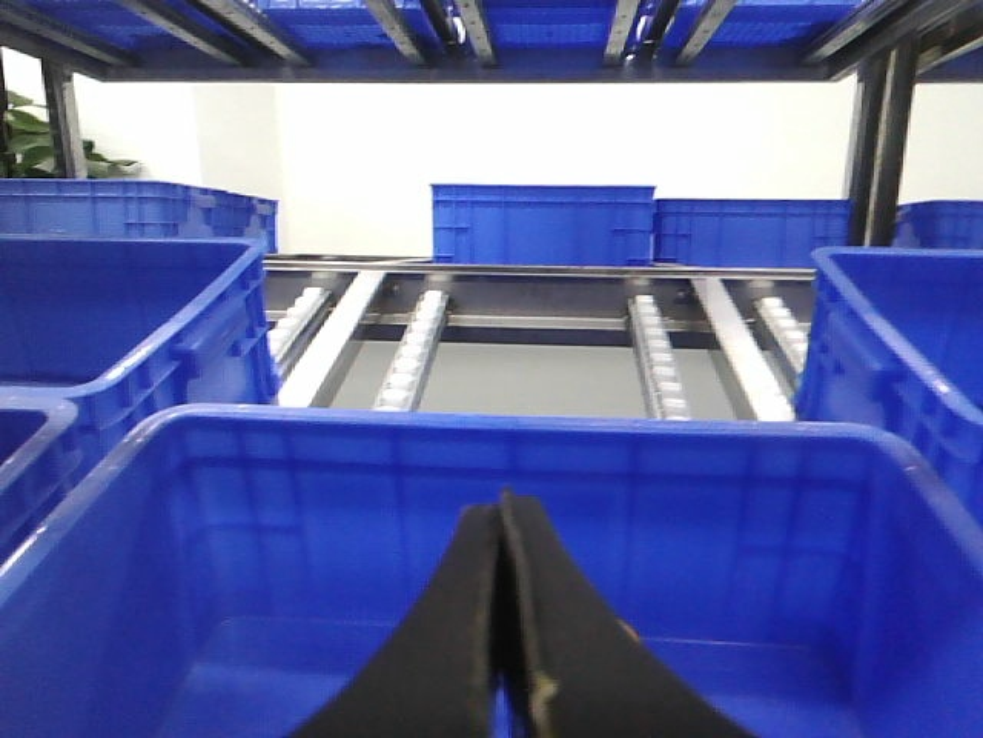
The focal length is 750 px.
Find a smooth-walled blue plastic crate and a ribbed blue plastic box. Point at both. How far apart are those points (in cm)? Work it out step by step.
Smooth-walled blue plastic crate: pixel (486, 223), depth ≈ 137.4 cm
Ribbed blue plastic box: pixel (134, 208), depth ≈ 140.1 cm
Gap across the image ≈ 65.0 cm
Depth gap = 140.1 - 137.4 = 2.7 cm
Distance = √(gap across the image² + depth gap²) = √(65.0² + 2.7²) = 65.1 cm
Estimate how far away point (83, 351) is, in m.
0.789
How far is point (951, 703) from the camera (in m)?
0.333
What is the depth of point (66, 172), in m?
1.761
